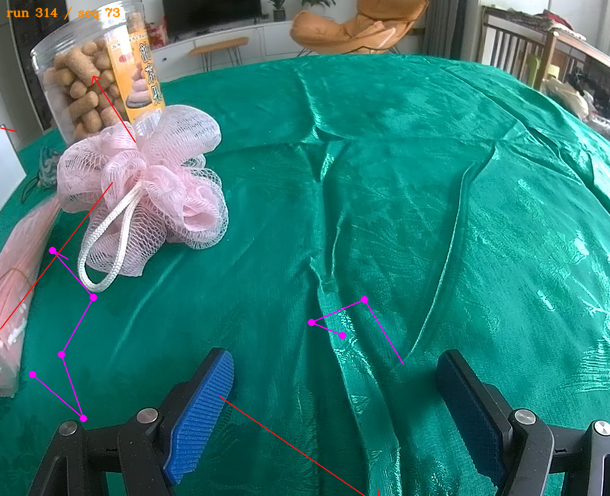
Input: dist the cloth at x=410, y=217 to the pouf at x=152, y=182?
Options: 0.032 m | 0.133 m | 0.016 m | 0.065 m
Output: 0.133 m
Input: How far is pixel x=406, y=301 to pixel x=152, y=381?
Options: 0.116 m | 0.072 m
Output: 0.116 m
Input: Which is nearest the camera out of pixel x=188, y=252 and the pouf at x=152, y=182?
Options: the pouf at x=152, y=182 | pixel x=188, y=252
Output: the pouf at x=152, y=182
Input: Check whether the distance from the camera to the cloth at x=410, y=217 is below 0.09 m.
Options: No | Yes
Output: No
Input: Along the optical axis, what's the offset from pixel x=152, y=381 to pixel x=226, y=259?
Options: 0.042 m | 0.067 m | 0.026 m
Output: 0.042 m
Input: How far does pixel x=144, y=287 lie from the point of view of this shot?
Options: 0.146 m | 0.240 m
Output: 0.146 m
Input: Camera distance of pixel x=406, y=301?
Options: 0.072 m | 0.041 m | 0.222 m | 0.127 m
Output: 0.127 m
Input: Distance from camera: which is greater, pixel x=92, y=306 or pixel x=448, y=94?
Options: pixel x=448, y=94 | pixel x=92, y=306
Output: pixel x=448, y=94
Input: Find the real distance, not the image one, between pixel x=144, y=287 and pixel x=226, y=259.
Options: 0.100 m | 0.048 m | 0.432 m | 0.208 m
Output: 0.048 m
